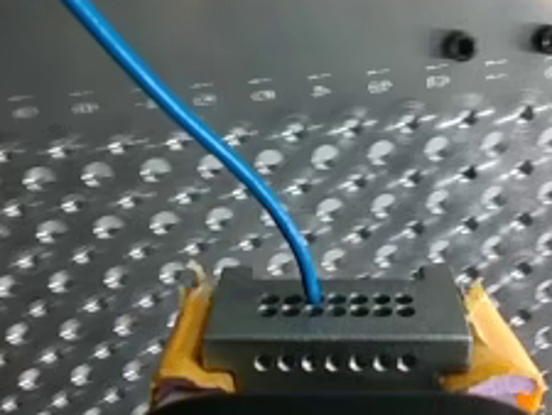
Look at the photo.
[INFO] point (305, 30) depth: 242 millimetres
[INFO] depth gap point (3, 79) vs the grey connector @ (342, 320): 135 millimetres
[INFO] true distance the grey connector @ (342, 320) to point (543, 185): 170 millimetres
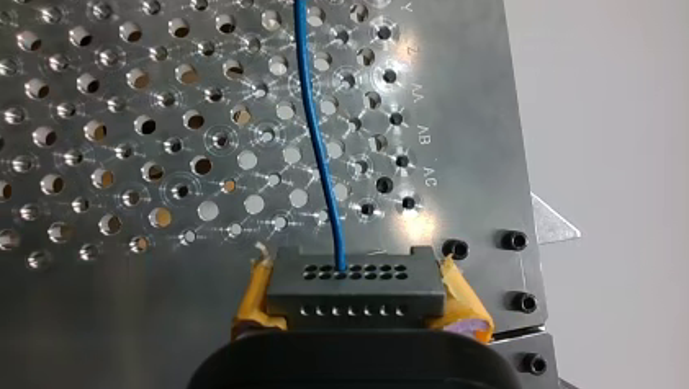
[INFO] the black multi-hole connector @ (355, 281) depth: 115 millimetres
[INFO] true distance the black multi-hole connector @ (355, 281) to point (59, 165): 156 millimetres
